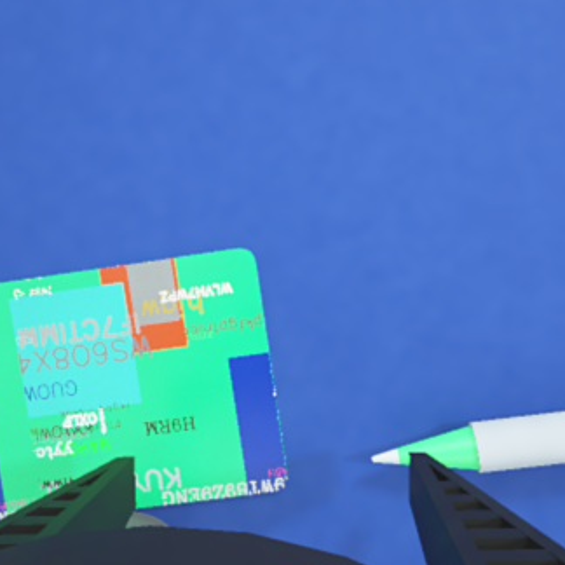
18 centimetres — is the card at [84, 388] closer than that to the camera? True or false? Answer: True
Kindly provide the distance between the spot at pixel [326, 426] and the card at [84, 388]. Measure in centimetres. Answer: Around 5.4 centimetres, point to point.
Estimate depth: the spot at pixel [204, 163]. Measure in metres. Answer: Maybe 0.136 metres.
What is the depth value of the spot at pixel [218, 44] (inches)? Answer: The depth is 5.2 inches.
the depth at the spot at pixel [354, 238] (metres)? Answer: Estimated at 0.135 metres.
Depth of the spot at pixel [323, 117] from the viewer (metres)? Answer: The depth is 0.133 metres.
